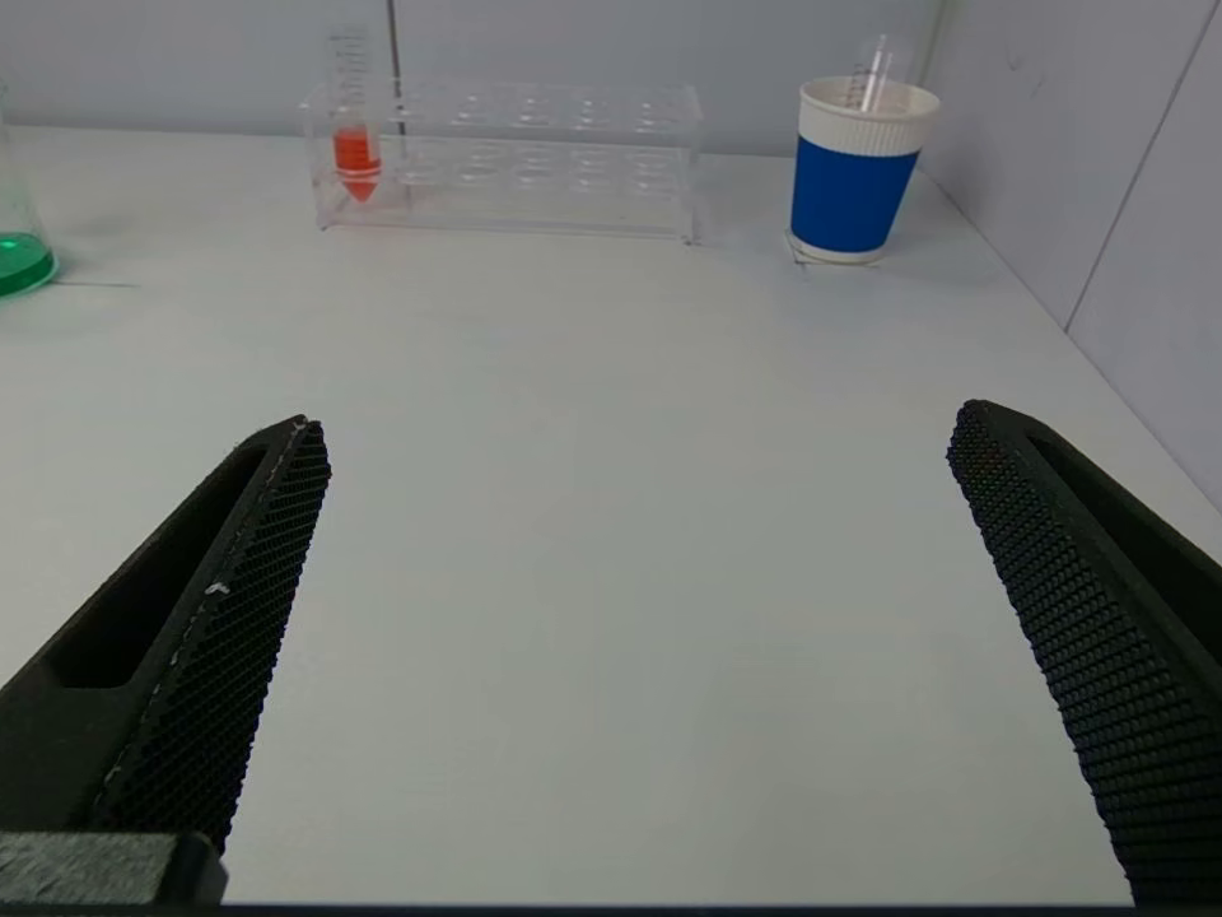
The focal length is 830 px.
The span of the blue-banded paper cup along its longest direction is 89 mm.
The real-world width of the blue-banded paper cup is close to 63 mm.
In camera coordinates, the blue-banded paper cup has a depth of 452 mm.
